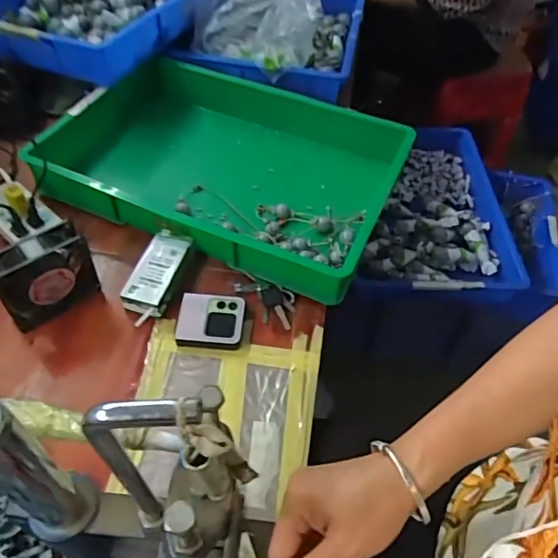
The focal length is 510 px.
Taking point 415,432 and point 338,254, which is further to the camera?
point 338,254

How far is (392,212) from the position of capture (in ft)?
4.17

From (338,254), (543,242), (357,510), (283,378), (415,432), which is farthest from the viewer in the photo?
(543,242)

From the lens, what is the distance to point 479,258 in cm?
116.7

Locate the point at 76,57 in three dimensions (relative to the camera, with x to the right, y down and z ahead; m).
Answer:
(-0.385, -0.421, 0.967)

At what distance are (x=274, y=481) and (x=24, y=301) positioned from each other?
40.7cm

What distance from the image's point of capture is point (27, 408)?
15.87 inches

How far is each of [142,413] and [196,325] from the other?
0.49m

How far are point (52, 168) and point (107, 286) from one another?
8.69 inches

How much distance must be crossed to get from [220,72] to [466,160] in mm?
784

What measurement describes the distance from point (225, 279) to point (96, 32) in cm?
67.3

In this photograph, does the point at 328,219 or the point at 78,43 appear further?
the point at 78,43

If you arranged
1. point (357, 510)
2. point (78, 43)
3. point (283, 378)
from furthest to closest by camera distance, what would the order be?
point (78, 43)
point (283, 378)
point (357, 510)

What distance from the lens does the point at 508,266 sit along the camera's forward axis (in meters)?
1.15

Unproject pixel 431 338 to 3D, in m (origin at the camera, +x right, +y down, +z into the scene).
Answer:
(0.423, 0.164, 1.414)

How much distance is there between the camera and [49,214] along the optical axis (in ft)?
2.73

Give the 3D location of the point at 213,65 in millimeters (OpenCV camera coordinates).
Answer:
(-134, -439, 1047)

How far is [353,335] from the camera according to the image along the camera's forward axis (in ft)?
4.32

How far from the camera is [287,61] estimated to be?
107.0 cm

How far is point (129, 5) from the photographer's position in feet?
3.78

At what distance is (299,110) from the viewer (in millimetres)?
968

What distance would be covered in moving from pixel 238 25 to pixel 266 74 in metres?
0.19

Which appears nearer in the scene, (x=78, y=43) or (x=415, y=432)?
(x=415, y=432)
